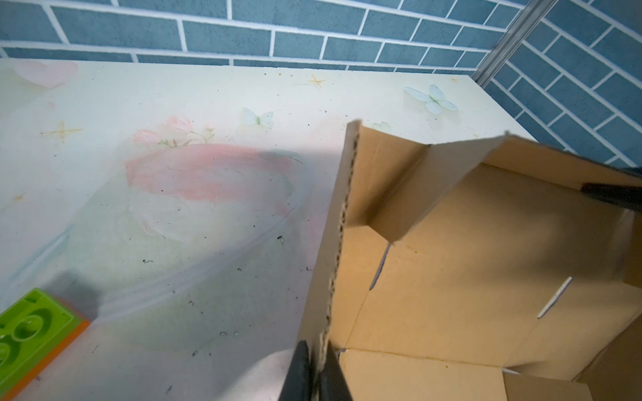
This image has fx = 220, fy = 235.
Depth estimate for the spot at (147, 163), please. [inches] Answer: 9.1in
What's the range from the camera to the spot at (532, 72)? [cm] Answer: 53.8cm
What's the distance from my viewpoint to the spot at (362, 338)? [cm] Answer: 17.8cm
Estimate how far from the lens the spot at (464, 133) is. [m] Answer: 0.425m
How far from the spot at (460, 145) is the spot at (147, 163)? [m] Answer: 0.269m
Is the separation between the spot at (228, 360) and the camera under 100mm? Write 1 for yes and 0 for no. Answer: 0
